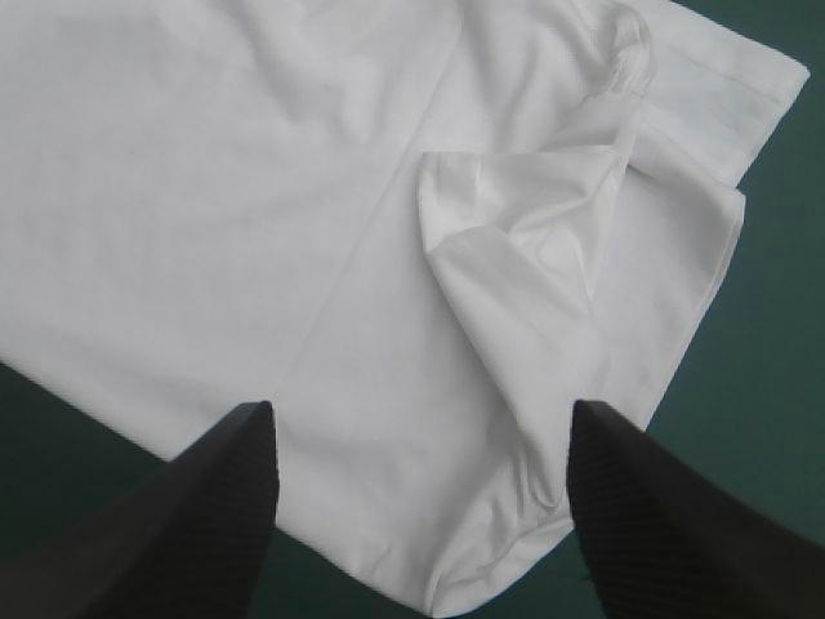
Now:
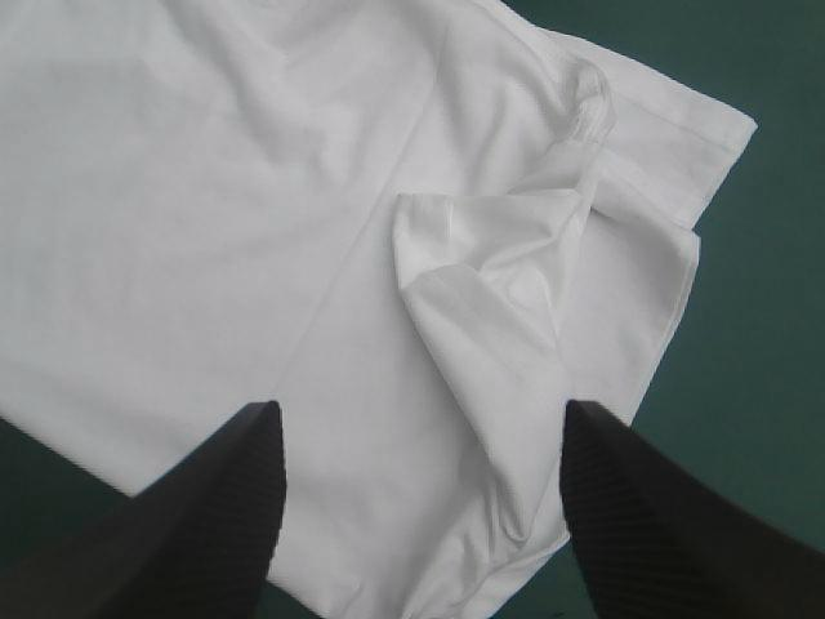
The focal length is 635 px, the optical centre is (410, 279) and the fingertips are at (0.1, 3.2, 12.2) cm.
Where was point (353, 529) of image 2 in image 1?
[380, 491]
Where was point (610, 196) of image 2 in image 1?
[649, 152]
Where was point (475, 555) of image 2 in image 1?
[504, 519]
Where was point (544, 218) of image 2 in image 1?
[578, 177]
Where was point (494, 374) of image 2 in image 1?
[524, 340]
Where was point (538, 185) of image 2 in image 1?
[571, 141]
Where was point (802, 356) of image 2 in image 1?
out of view
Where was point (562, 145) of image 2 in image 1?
[599, 97]
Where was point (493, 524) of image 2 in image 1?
[522, 489]
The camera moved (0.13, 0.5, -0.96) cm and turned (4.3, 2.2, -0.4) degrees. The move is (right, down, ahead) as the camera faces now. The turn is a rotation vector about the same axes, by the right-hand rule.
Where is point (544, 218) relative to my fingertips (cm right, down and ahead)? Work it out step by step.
Same point in image 1: (578, 177)
Lens distortion: small
Corrected for the turn = (578, 177) rotated by (-4.3, -2.2, 0.4) degrees = (551, 227)
Shift in y = 227 − 218 = 9 px, too small to triangulate
Depth by eye ≈ 30.2 cm
Right of the camera = (x − centre x) × depth / focal length = (544 − 410) × 30.2 / 635 = 6.4 cm
Down from the camera = (y − centre y) × depth / focal length = (218 − 279) × 30.2 / 635 = -2.9 cm
From the fingertips = (right, down, depth) − fingertips = (6.4, -2.9, 30.2) − (0.1, 3.2, 12.2) = (6.3, -6.1, 18.0) cm
Between the fingers? no
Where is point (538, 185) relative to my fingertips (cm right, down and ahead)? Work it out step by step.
Same point in image 1: (571, 141)
Lens distortion: small
Corrected for the turn = (571, 141) rotated by (-4.3, -2.2, 0.4) degrees = (544, 192)
Shift in y = 192 − 185 = 7 px, too small to triangulate
Depth by eye ≈ 31.1 cm
Right of the camera = (x − centre x) × depth / focal length = (538 − 410) × 31.1 / 635 = 6.3 cm
Down from the camera = (y − centre y) × depth / focal length = (185 − 279) × 31.1 / 635 = -4.6 cm
From the fingertips = (right, down, depth) − fingertips = (6.3, -4.6, 31.1) − (0.1, 3.2, 12.2) = (6.2, -7.8, 18.9) cm
Between the fingers? no
